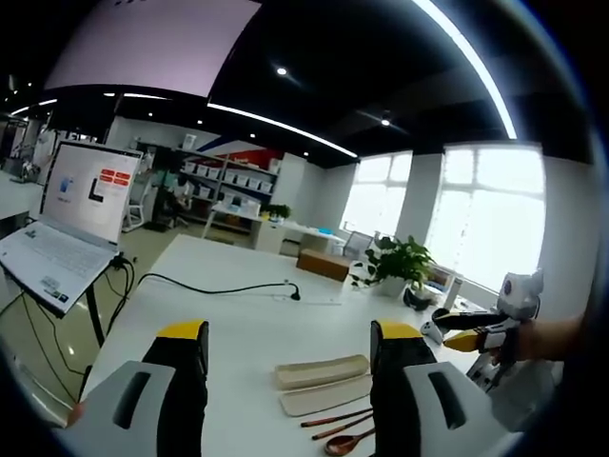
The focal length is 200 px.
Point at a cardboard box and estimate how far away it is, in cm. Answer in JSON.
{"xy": [333, 267], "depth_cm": 110.4}
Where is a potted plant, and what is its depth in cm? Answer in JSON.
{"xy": [398, 264], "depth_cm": 101.3}
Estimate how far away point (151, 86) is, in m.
0.27
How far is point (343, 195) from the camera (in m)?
4.96
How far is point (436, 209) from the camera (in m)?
2.40
